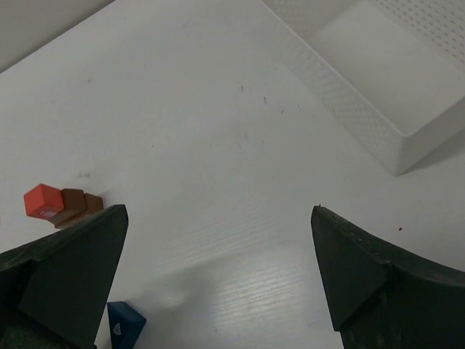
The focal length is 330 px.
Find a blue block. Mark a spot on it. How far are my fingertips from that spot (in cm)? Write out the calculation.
Where the fingertips would meet: at (217, 214), depth ≈ 14.9 cm
Blue block: at (126, 322), depth ≈ 34.9 cm
Forward = object depth − fingertip depth = 34.9 − 14.9 = 20.0 cm
Right of the fingertips ≈ -10.6 cm
Down from the fingertips ≈ 14.2 cm
Total distance = √(forward² + right² + down²) = √(20.0² + (-10.6)² + 14.2²) = 26.7 cm
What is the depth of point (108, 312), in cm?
35.9
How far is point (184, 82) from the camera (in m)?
0.454
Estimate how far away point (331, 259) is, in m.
0.122
